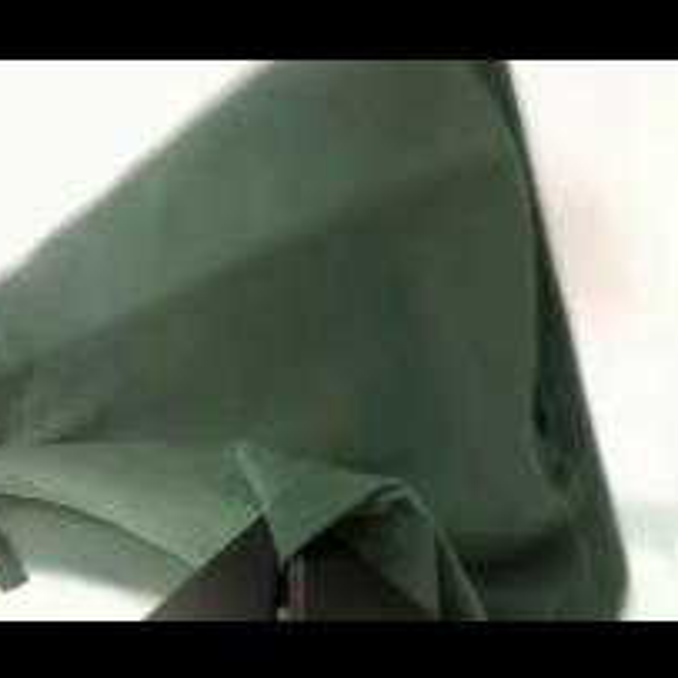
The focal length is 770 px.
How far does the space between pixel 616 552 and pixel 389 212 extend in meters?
0.123

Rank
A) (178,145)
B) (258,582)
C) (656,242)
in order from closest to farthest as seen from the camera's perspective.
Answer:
1. (258,582)
2. (656,242)
3. (178,145)

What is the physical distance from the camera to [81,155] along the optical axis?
375mm

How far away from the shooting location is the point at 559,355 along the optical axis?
0.225 m

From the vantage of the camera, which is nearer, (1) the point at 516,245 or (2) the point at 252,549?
(2) the point at 252,549

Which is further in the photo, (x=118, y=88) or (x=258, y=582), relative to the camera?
(x=118, y=88)

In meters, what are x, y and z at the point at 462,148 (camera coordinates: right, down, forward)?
(0.036, -0.056, 0.233)

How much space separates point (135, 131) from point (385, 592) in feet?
0.863

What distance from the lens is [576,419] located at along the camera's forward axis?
0.737 ft

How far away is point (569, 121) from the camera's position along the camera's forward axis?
0.209m

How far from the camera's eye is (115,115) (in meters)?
0.349

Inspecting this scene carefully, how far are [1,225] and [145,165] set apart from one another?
164mm

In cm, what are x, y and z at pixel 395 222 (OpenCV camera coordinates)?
(1.8, -3.7, 25.0)

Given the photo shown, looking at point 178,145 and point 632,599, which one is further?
point 178,145

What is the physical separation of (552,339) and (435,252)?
0.149 ft

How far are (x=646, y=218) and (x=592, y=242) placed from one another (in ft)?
0.048

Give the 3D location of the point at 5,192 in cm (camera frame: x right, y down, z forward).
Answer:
(-19.6, -8.7, 44.2)

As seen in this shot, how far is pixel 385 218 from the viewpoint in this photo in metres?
0.251

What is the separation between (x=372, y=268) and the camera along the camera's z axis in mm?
257

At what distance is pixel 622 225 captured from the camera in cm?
20.5

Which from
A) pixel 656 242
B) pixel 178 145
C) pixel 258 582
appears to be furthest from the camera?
pixel 178 145

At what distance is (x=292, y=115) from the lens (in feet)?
0.875

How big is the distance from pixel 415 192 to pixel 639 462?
10.3cm
